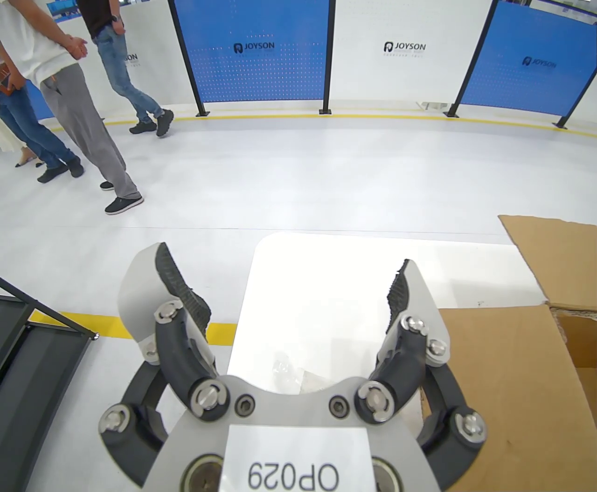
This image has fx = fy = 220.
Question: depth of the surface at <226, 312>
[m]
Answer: 1.06 m

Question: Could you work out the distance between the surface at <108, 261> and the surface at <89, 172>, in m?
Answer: 1.18 m

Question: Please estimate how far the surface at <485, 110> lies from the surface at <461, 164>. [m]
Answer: 1.32 m

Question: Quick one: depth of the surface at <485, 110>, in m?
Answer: 2.39 m

